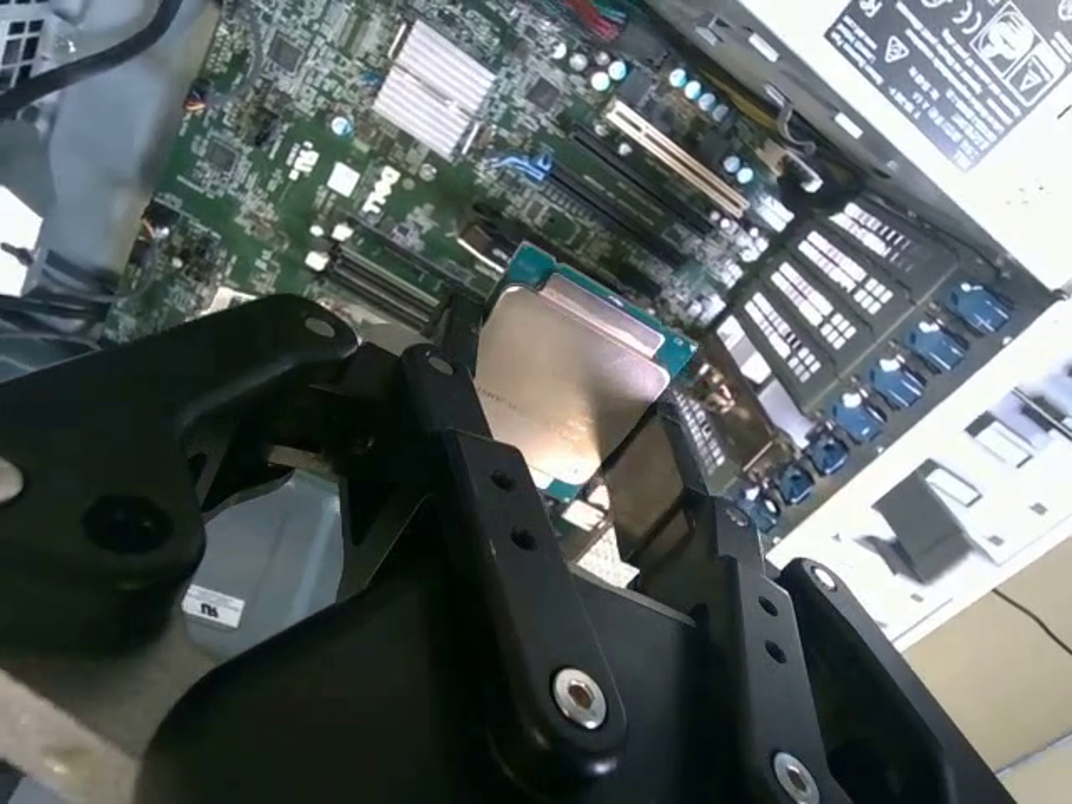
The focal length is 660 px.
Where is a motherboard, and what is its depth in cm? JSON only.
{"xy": [389, 146], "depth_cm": 32.2}
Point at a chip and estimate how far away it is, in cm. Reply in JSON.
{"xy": [545, 92], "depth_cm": 31.2}
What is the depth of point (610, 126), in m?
0.322
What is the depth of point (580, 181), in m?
0.335
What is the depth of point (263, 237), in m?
0.344
